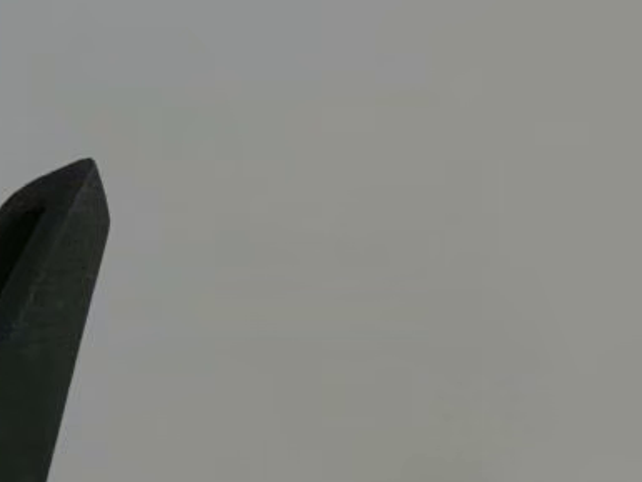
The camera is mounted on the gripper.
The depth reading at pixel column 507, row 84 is 347 millimeters.
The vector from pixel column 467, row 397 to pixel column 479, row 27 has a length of 176 millimeters.
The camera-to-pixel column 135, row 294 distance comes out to 277 millimeters.
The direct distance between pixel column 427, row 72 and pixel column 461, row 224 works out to 81 millimeters.
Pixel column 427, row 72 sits 354 millimeters from the camera.
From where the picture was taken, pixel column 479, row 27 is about 376 millimeters away.
